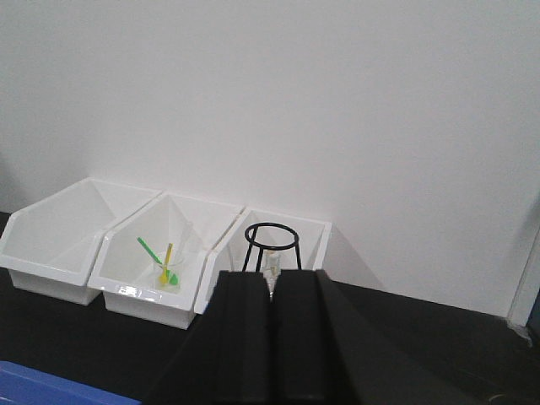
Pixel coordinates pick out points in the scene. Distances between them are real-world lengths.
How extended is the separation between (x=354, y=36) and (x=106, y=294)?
1.730ft

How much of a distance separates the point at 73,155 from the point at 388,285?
0.636 m

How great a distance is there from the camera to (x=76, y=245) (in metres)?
0.781

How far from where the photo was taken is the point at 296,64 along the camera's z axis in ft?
2.167

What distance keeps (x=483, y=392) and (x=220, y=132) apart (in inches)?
21.51

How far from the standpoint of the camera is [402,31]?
61.3 centimetres

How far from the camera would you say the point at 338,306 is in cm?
9.7

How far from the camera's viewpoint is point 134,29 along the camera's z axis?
27.57 inches

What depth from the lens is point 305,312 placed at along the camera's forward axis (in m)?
0.098

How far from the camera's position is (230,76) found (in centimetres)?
69.0

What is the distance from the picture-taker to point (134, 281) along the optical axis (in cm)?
68.6

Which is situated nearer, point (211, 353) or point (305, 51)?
point (211, 353)

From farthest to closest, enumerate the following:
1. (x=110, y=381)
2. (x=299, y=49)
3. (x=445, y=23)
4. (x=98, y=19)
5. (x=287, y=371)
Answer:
(x=98, y=19) → (x=299, y=49) → (x=445, y=23) → (x=110, y=381) → (x=287, y=371)

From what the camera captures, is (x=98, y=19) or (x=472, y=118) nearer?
(x=472, y=118)

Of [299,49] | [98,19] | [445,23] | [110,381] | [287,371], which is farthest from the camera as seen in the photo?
[98,19]

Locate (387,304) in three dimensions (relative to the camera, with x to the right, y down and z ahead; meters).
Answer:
(0.200, 0.197, 0.720)

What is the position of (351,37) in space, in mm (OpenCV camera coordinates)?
(121, -227, 630)

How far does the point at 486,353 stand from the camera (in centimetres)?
63.1

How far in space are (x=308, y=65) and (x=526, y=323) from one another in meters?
0.552

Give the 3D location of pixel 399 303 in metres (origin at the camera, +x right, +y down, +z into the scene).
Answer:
(0.222, 0.197, 0.726)

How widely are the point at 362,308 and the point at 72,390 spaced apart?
1.454ft

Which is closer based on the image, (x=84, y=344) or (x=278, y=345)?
(x=278, y=345)

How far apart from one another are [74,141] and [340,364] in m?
0.825
